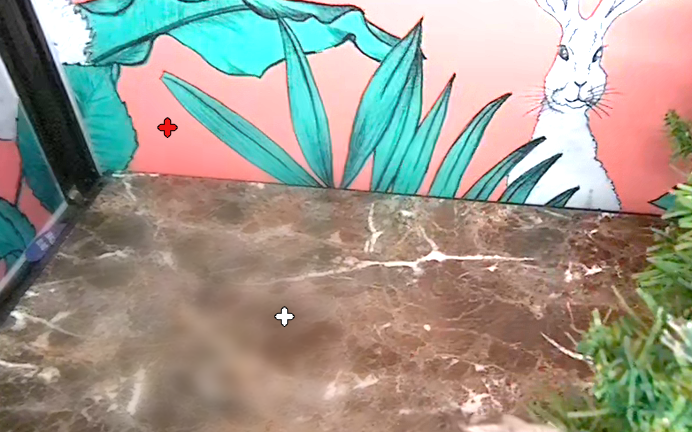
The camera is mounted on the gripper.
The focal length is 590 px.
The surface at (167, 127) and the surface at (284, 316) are 25.8cm apart.
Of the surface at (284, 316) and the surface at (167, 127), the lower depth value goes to the surface at (284, 316).
